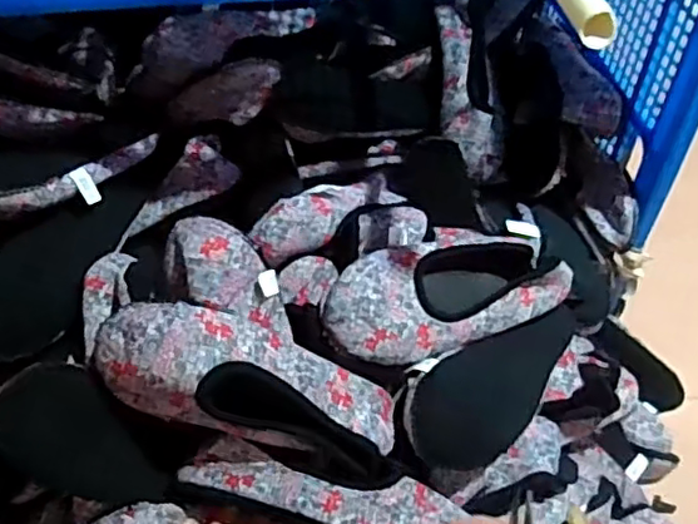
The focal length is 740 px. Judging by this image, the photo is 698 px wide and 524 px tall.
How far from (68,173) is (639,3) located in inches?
24.73

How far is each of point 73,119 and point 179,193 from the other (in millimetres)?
137

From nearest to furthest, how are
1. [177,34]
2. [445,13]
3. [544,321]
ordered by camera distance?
[544,321] < [177,34] < [445,13]

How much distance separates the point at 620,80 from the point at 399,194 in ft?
0.99

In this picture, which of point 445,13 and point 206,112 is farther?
point 445,13

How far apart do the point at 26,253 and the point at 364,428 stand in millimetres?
341

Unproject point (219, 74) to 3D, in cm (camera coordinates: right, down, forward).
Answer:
(-14.1, -20.5, 81.0)

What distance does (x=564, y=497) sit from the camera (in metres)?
0.69

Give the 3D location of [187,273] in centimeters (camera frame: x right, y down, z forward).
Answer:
(-13.4, 1.0, 61.6)

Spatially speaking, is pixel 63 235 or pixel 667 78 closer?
pixel 63 235

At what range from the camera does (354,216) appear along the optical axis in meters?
0.73

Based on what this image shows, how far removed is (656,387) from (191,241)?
2.198 ft

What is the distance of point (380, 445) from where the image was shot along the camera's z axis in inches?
24.29

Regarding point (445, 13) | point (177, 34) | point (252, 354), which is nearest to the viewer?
point (252, 354)

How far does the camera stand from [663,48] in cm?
78.7

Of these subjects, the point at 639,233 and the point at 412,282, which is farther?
the point at 639,233

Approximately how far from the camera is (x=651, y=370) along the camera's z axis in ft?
3.17

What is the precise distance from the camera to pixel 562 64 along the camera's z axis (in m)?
0.91

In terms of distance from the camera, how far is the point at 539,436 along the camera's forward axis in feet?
2.27

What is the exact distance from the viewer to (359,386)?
2.078ft

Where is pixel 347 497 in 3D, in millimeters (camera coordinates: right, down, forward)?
(-1, 185, 584)

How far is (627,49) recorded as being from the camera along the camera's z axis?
0.85m

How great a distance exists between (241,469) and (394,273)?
0.695 feet
